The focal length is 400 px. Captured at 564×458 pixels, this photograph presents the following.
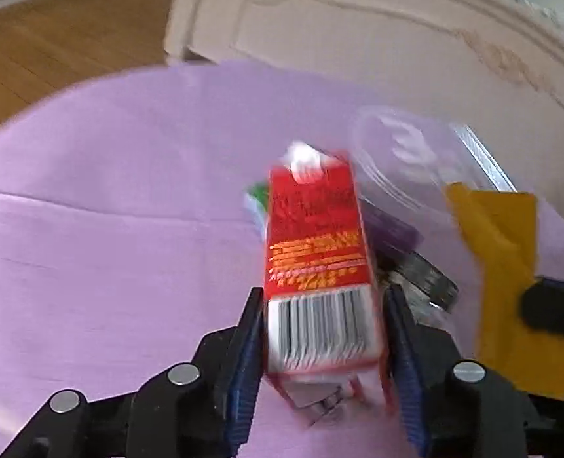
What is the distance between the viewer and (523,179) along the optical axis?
3.335 ft

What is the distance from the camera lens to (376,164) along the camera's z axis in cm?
32.3

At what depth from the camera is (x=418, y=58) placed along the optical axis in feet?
3.16

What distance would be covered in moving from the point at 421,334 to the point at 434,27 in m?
1.03

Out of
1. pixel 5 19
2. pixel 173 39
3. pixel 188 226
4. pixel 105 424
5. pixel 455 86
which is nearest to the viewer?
pixel 105 424

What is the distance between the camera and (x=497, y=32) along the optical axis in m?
0.83

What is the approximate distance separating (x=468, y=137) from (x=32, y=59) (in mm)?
1472

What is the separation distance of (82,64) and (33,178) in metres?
1.34

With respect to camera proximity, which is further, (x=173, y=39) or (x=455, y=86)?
(x=173, y=39)

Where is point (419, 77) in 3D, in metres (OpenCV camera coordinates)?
(0.366, -0.407, 0.993)

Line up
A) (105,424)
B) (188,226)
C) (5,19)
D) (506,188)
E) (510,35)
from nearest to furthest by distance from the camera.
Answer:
1. (105,424)
2. (188,226)
3. (506,188)
4. (510,35)
5. (5,19)

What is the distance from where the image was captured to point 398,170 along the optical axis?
32.6 cm

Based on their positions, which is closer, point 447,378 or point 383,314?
point 447,378

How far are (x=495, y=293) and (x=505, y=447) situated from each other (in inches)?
4.21

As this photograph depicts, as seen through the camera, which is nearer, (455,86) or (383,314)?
(383,314)

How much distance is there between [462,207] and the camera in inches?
7.13

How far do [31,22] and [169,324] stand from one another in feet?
6.09

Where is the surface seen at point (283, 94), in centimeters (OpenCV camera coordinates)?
(0.0, -11.8, 34.5)

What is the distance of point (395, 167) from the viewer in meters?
0.33

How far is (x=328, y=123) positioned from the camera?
1.111 feet

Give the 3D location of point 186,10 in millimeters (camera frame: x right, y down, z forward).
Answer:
(-316, -672, 1110)

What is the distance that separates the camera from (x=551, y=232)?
1.114ft

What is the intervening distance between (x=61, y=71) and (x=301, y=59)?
845mm
